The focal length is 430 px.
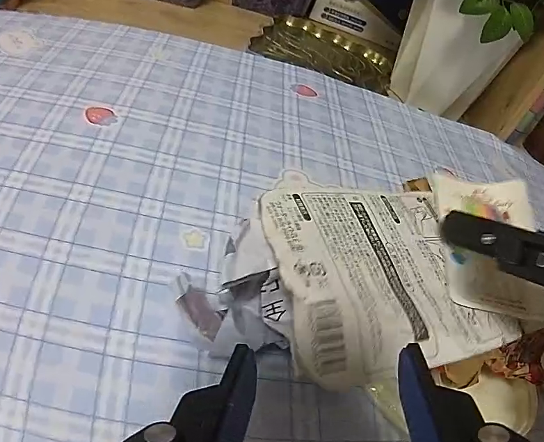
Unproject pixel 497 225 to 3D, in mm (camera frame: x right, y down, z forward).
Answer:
(107, 1, 184)

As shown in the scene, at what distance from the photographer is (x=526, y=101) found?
1.672 feet

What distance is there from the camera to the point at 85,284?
0.753 ft

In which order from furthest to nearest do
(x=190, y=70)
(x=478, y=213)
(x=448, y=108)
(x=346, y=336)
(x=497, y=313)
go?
(x=448, y=108), (x=190, y=70), (x=478, y=213), (x=497, y=313), (x=346, y=336)

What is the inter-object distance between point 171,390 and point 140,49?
14.11 inches

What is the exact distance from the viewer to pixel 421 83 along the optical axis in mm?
551

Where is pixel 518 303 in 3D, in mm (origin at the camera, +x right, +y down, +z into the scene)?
(135, 45, 205)

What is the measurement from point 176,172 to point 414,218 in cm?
17.5

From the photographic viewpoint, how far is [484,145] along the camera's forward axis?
529 mm

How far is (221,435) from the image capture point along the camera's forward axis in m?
0.081

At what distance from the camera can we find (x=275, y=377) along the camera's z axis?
8.93 inches

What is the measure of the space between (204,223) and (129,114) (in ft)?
0.430

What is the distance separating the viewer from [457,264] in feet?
0.696

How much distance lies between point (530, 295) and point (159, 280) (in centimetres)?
21.7

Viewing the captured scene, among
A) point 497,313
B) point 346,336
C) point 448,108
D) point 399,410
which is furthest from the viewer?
point 448,108

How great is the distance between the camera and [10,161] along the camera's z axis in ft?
0.886

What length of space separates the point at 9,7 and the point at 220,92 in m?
0.378

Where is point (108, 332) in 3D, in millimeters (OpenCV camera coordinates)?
(-90, 58, 215)

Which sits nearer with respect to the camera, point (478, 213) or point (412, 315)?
point (412, 315)

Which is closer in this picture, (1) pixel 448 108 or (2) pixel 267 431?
(2) pixel 267 431

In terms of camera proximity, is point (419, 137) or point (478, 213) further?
point (419, 137)

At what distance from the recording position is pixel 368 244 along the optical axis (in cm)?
20.7

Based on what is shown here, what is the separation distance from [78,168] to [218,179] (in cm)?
10.5
